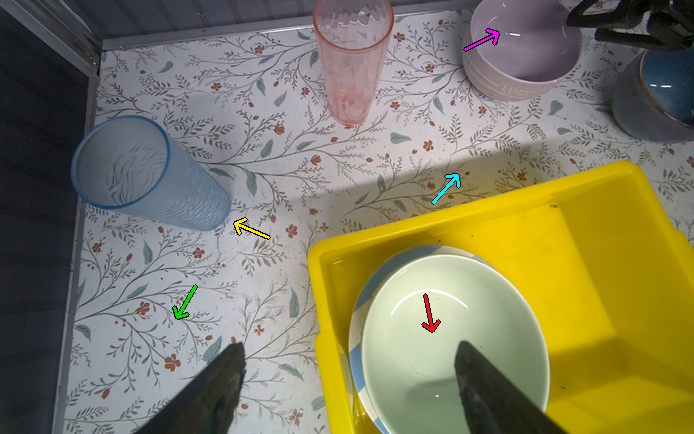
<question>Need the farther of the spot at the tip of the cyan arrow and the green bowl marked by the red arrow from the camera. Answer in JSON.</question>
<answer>{"answer": "spot at the tip of the cyan arrow"}</answer>
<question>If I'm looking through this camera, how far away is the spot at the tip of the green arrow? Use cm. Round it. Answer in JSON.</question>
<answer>{"answer_cm": 31}</answer>
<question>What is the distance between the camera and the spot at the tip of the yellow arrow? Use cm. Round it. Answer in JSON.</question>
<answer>{"answer_cm": 34}</answer>
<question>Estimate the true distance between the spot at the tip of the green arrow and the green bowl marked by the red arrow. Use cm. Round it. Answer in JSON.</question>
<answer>{"answer_cm": 31}</answer>
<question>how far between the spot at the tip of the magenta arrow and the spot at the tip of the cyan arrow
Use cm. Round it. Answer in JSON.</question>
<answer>{"answer_cm": 24}</answer>
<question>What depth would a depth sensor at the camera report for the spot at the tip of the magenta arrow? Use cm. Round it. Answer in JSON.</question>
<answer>{"answer_cm": 40}</answer>
